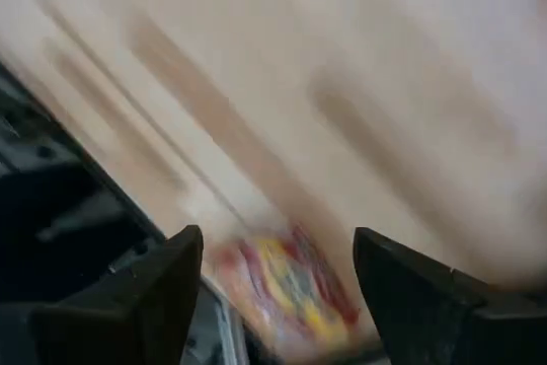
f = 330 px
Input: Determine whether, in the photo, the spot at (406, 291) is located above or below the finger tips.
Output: below
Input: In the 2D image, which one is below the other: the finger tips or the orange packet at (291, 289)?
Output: the orange packet at (291, 289)
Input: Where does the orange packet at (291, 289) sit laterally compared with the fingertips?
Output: right 2.8 centimeters
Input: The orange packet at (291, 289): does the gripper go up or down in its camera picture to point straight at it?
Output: down
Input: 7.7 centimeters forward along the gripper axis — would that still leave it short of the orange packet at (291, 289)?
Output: yes
